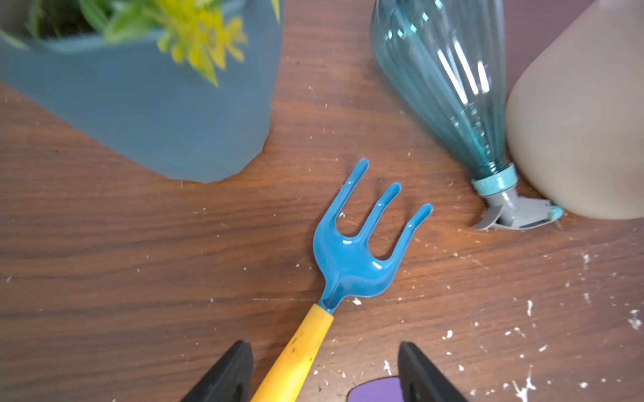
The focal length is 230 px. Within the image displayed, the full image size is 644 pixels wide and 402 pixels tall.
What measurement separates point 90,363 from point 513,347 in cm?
31.2

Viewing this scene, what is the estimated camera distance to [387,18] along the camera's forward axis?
18.3cm

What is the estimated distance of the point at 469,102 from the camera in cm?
18.1

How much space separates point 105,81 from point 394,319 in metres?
0.202

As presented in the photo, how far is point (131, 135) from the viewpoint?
0.320 ft

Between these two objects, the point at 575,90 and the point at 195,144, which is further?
the point at 575,90

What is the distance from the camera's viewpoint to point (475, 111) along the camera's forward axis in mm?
183

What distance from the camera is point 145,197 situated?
16.9 cm

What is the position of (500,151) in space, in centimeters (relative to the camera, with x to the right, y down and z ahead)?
(15.3, -5.2, 19.3)

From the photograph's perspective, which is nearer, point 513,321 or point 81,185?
point 81,185

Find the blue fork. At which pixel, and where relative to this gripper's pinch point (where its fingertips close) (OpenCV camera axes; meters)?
[352, 250], offset (0.024, -0.025, 0.084)

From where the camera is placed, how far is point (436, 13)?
0.165 meters

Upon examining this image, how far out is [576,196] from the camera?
7.57 inches

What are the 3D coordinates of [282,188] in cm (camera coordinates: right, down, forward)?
(-3.3, -2.1, 18.9)

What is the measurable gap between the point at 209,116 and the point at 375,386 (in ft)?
0.632

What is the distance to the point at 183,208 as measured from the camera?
17.2 centimetres

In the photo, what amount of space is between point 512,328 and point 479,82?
19.4cm

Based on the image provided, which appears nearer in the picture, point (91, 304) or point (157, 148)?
point (157, 148)
